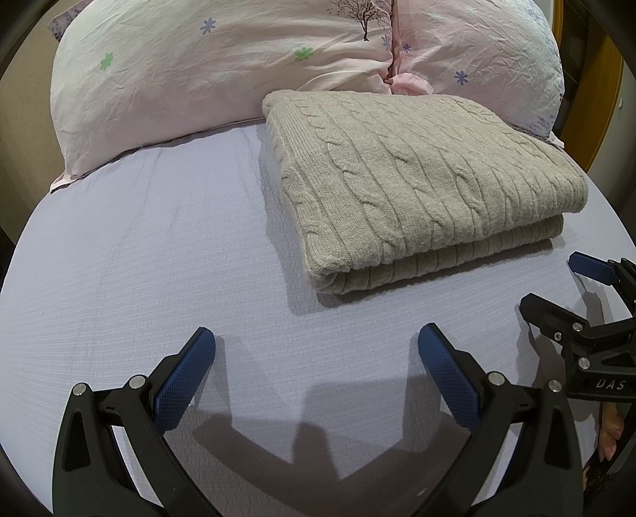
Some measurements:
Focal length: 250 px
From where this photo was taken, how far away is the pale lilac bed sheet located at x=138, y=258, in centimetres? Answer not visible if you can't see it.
12.5 centimetres
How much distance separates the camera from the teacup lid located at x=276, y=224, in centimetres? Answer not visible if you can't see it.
not visible
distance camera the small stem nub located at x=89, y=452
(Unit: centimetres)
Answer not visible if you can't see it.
not visible
